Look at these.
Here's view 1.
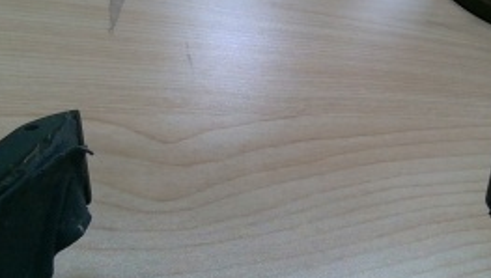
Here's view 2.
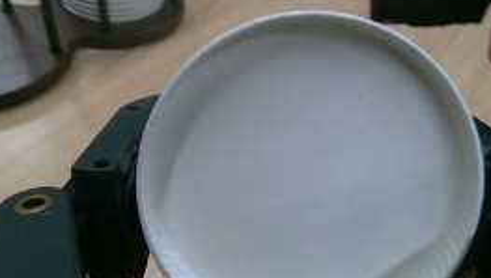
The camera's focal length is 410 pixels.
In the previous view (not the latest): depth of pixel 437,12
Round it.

29 centimeters.

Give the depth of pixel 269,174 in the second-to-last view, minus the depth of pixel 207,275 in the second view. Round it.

7 centimeters.

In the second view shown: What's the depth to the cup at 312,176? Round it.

8 centimeters.

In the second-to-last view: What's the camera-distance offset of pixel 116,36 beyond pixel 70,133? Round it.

11 centimeters.

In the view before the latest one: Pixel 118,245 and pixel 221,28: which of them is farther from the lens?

Pixel 221,28.

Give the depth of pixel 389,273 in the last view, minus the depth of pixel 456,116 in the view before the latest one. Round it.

-13 centimeters.

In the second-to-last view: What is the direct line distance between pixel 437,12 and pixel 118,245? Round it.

28 centimeters.

